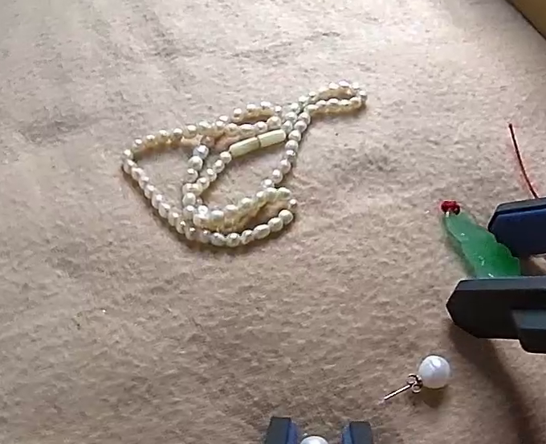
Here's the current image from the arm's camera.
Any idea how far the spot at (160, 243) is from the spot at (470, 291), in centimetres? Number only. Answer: 8.6
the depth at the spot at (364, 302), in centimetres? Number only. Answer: 13.3
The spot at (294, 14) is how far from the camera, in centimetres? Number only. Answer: 19.8
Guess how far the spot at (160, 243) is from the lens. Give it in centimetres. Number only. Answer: 14.0
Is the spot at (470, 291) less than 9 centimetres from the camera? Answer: No
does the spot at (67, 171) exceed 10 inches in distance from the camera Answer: No
